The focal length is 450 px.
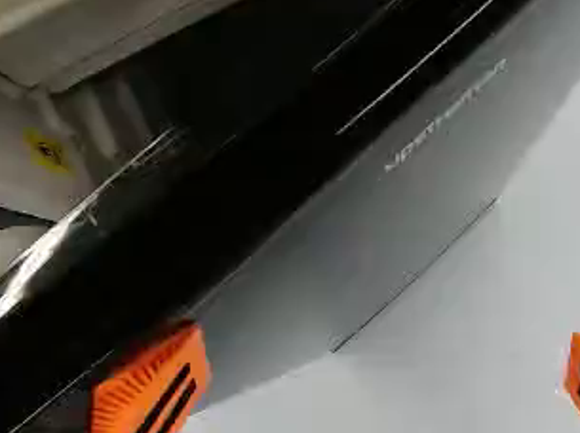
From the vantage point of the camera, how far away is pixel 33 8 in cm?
19.4

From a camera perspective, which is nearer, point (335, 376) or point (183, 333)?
point (183, 333)

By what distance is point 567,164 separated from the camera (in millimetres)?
861

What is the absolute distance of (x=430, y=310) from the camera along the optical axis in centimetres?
85.7

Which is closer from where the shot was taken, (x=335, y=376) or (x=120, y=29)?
(x=120, y=29)

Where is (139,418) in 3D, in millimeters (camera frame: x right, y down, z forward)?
(-43, 60, 142)

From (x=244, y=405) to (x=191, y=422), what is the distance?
0.11m

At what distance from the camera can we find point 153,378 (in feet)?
0.51

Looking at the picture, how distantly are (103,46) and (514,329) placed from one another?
0.80m

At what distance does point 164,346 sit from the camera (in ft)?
0.56

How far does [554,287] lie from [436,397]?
0.32m

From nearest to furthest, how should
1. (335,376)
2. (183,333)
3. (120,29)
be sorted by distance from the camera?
(183,333), (120,29), (335,376)

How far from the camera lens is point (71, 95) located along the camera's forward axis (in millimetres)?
407

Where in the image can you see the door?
(392, 187)

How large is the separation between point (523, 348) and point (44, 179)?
811 mm

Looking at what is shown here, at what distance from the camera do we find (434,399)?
818 mm

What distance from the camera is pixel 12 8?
0.19 meters

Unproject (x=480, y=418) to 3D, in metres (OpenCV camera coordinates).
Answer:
(0.356, 0.384, 0.788)
